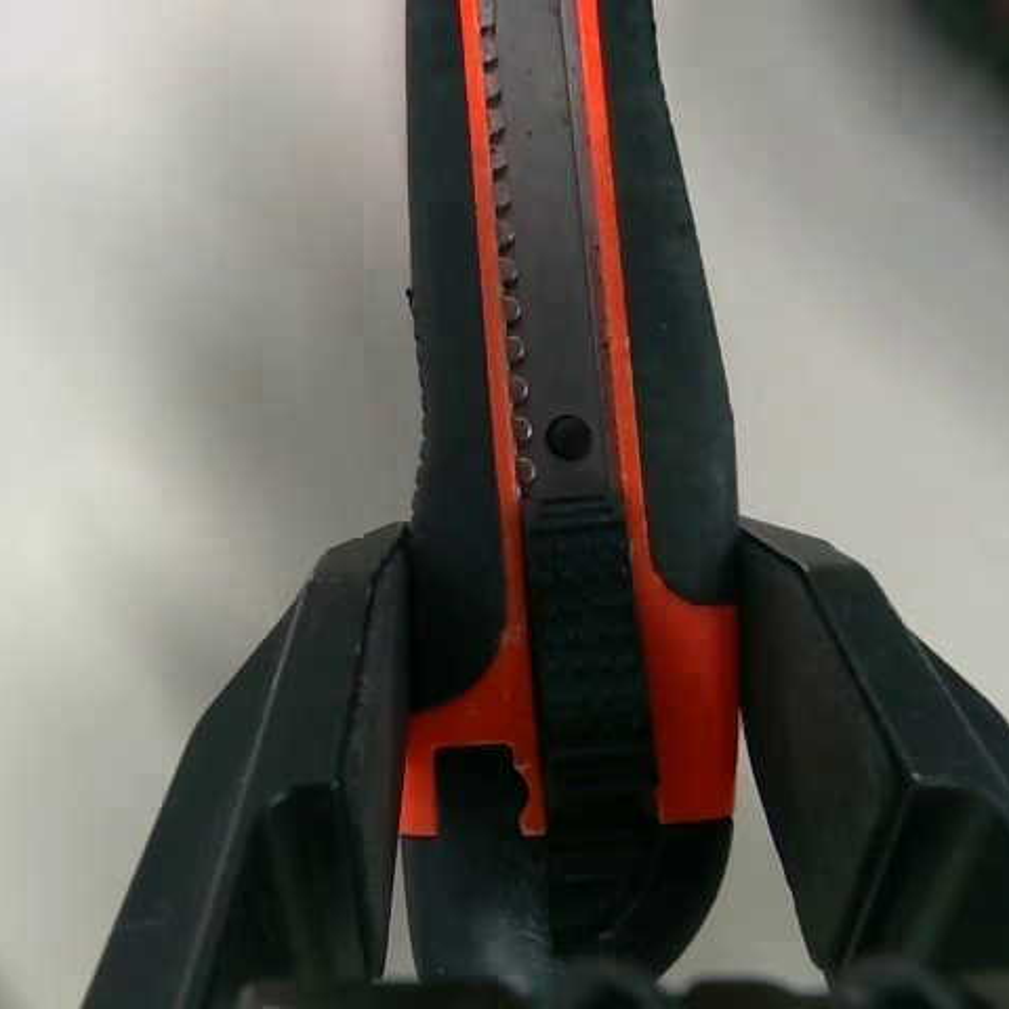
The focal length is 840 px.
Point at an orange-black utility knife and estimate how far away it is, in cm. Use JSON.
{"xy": [570, 755], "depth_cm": 8.5}
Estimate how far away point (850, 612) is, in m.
0.073
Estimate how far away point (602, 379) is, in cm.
9.1
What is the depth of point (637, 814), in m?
0.086
